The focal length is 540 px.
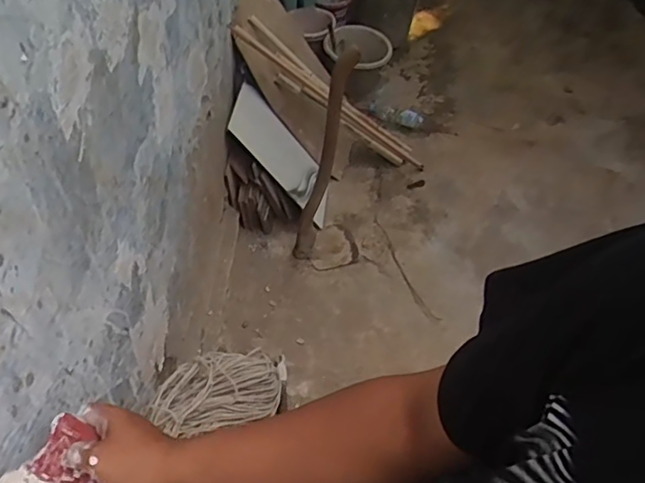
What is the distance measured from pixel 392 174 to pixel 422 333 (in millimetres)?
772

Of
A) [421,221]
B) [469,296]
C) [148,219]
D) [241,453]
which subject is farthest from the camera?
[421,221]

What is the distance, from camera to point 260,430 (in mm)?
467

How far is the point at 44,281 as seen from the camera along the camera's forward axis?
602mm

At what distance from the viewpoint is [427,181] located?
2.280m

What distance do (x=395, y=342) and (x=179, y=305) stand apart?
2.633 ft

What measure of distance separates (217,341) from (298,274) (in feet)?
1.346

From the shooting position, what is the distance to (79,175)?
2.236 ft

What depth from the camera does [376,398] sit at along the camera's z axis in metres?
0.448

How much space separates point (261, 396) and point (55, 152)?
1.317 feet

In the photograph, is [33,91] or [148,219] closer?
[33,91]

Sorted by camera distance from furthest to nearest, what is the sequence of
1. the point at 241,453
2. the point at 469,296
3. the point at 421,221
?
the point at 421,221 > the point at 469,296 > the point at 241,453

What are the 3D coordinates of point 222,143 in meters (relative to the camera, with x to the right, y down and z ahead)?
(-0.313, -0.307, 1.706)

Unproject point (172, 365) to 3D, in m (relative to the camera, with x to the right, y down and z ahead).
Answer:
(-0.331, 0.275, 1.203)

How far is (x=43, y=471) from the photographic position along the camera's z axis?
52.0cm

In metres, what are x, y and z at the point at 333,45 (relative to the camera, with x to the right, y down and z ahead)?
(0.054, -0.957, 2.647)

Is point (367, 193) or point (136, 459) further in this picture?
point (367, 193)

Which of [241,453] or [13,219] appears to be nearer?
[241,453]

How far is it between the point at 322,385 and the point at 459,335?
0.508 m

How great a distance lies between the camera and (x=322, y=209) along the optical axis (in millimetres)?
2097

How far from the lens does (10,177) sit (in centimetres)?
52.5

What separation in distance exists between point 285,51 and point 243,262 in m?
0.773

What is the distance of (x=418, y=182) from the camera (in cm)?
227.4
